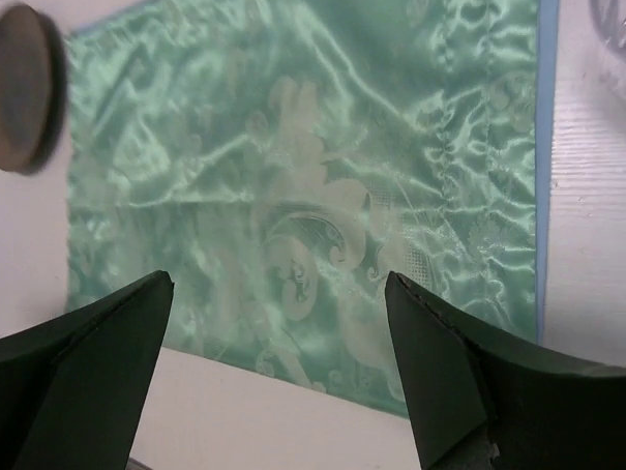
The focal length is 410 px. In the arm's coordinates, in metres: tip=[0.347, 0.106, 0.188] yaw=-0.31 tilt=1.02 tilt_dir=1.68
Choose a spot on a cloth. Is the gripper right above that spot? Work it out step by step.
Cloth: at (289, 142)
Spot straight below the gripper: (419, 260)
Offset right in the picture ≈ -0.113 m
Offset up in the picture ≈ 0.099 m
Picture right, in the arm's axes = (cos(yaw), sin(yaw)) = (cos(-0.31), sin(-0.31)) = (0.952, -0.305)
Picture up, in the arm's axes = (-sin(yaw), cos(yaw)) = (0.305, 0.952)
Move = offset right × picture right + offset up × picture up = -0.113 × (0.952, -0.305) + 0.099 × (0.305, 0.952) = (-0.077, 0.129) m
New position = tip + move = (0.347, 0.106) + (-0.077, 0.129) = (0.270, 0.235) m
Length of the move = √((-0.077)² + 0.129²) = 0.150 m
Lined up (within 0.02 m)? 0.150 ≥ 0.02, so no
